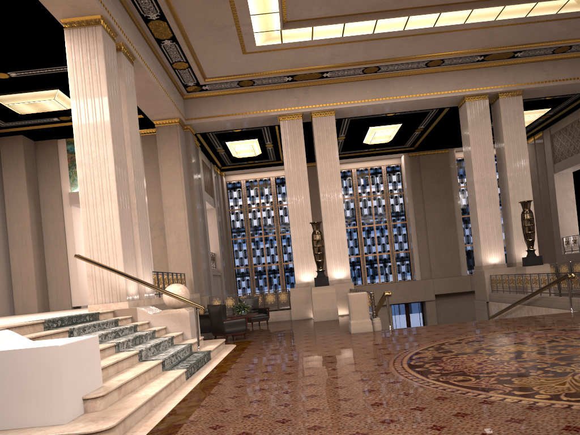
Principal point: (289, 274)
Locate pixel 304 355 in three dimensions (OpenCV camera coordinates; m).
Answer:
(0.22, 1.25, 7.76)

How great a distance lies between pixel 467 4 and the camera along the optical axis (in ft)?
39.5

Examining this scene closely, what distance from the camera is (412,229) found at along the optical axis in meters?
22.2

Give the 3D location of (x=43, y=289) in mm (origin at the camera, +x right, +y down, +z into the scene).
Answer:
(-7600, 461, 15410)

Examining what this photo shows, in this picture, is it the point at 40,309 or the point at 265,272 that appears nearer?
the point at 40,309

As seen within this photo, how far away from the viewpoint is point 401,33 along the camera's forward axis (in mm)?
12951

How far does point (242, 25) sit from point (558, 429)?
11343 mm

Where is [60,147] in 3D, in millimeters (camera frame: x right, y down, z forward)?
(-7243, -4012, 15736)

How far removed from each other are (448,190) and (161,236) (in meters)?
13.0

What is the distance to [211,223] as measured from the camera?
20347 millimetres

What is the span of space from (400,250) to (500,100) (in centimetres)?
863

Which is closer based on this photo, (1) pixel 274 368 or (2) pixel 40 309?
(1) pixel 274 368

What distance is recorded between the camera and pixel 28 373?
4.20 metres

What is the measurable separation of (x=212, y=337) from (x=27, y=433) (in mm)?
7785

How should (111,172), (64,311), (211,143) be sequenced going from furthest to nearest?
(211,143) → (64,311) → (111,172)

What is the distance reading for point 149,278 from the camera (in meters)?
10.6

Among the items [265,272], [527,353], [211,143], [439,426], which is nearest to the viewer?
[439,426]

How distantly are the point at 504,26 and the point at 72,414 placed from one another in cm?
1397

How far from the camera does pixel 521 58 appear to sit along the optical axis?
1509cm

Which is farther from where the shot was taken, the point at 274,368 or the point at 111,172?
the point at 111,172

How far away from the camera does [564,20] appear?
13141mm

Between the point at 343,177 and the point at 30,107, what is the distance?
13505mm

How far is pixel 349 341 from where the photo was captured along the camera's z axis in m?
8.94
